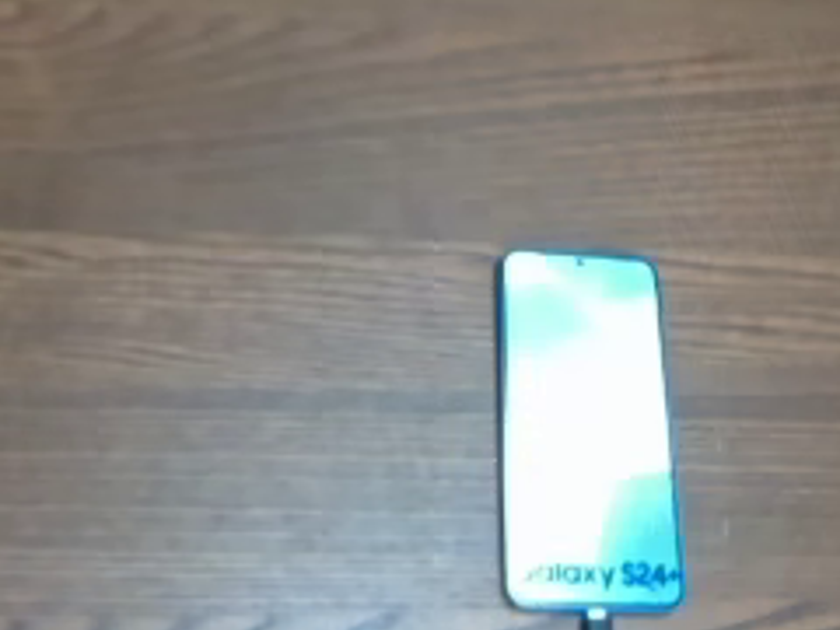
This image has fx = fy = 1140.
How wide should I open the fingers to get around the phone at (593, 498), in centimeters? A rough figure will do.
8 cm

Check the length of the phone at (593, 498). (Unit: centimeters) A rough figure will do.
16 cm

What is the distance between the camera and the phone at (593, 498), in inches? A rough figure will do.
19 in

